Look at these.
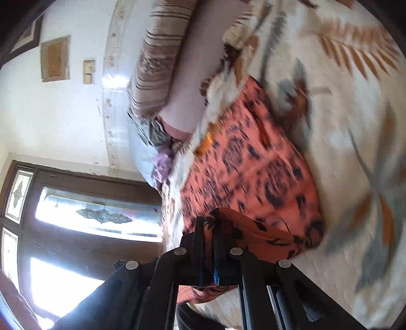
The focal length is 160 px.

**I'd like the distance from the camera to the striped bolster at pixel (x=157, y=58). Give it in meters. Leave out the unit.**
0.366

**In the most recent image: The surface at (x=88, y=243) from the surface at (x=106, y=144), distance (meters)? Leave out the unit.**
0.861

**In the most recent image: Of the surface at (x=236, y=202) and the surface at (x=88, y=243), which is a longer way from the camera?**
surface at (x=88, y=243)

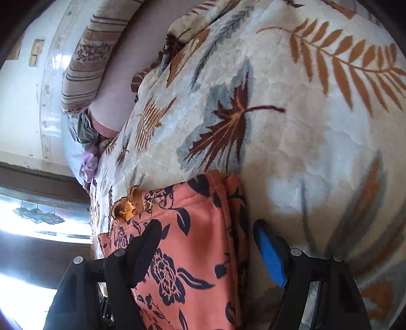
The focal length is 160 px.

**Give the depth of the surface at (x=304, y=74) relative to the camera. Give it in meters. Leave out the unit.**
0.091

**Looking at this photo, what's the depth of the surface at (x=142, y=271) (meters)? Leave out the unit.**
0.074

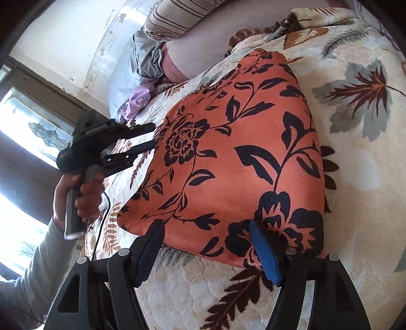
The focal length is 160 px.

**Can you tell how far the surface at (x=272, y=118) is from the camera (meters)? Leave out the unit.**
0.112

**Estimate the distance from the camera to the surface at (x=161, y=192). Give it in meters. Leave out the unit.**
0.184

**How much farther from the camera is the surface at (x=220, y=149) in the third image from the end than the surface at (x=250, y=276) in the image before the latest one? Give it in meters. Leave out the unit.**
0.261

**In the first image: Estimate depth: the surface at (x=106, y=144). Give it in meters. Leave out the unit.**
1.109

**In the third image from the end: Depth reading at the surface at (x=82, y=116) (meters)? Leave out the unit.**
0.812

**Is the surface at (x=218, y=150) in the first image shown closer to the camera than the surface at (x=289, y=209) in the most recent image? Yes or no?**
no

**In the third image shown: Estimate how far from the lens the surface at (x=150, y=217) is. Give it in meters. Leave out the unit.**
0.165

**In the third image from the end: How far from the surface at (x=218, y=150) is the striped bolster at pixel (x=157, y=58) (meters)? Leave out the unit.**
0.360

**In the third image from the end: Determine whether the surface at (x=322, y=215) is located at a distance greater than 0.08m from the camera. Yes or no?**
yes

